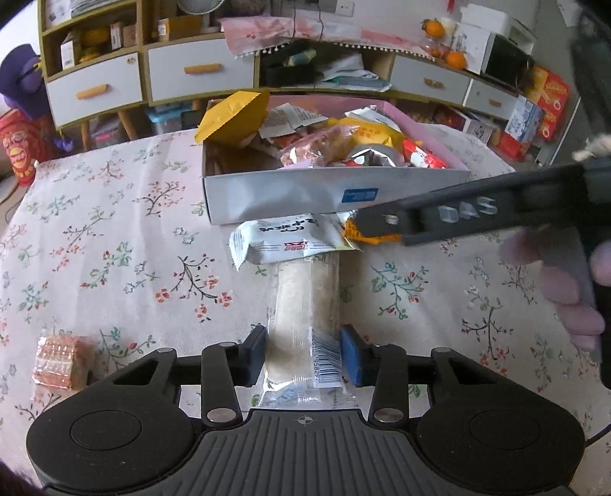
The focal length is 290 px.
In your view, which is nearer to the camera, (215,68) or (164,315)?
(164,315)

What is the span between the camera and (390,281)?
20.0 centimetres

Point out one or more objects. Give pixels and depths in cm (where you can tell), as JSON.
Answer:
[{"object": "box", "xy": [290, 191], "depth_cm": 21.3}, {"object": "long clear-wrapped bar", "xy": [307, 305]}]

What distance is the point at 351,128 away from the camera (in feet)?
0.879

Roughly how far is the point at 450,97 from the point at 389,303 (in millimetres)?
1372

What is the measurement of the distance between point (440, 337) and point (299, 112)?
0.792ft

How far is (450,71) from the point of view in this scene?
0.961 m

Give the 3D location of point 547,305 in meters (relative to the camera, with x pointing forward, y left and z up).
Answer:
(0.197, -0.231, -0.041)

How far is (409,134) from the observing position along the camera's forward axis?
0.325m

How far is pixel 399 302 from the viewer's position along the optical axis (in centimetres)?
19.0

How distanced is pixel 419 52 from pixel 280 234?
1.211 meters

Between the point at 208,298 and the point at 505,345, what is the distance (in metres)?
0.216

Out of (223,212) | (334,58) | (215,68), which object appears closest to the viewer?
(223,212)

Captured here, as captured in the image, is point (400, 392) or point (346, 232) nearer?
point (400, 392)

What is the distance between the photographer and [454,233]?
0.097 m

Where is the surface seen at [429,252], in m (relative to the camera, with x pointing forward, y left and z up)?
(0.223, -0.102, 0.009)

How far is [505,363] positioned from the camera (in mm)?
159

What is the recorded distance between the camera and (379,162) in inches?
9.31
